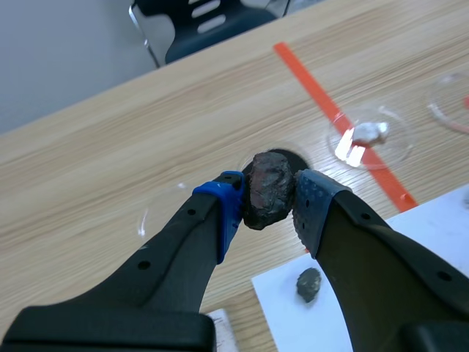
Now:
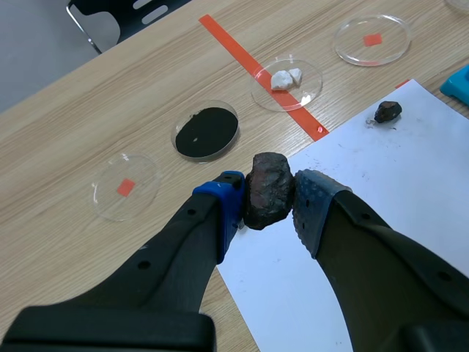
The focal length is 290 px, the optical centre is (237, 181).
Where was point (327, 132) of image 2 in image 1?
[416, 204]
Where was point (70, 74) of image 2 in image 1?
[131, 82]
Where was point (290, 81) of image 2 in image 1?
[375, 136]
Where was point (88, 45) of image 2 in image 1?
[142, 47]
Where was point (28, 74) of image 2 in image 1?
[80, 66]
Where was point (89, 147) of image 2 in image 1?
[142, 168]
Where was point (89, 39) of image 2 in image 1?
[145, 42]
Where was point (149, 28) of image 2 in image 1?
[218, 47]
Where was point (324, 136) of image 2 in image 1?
[412, 208]
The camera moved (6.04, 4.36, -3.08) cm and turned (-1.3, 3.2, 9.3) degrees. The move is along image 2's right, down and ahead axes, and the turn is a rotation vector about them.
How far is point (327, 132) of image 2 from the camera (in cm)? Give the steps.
Same point in image 1: (416, 204)
Lens distortion: small
With the camera's turn undone = (416, 204) rotated by (1.3, -3.2, -9.3) degrees = (395, 170)
Shift in x = 395 - 327 = 68 px
Pixels from centre = 395 - 237 = 158 px
Depth = (focal length * move right - pixels from centre * move ahead) / shift = (290 * 6.04 - 158 * (-3.08)) / 68 = (1751.6 - (-486.64)) / 68 = 2238.24 / 68 = 32.9 cm
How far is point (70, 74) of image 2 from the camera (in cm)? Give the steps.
Same point in image 1: (131, 82)
Lens distortion: small
With the camera's turn undone = (131, 82) rotated by (1.3, -3.2, -9.3) degrees = (96, 93)
Shift in x = 96 - 70 = 26 px
Pixels from centre = 96 - 237 = -141 px
Depth = (focal length * move right - pixels from centre * move ahead) / shift = (290 * 6.04 - (-141) * (-3.08)) / 26 = (1751.6 - 434.28) / 26 = 1317.32 / 26 = 50.7 cm
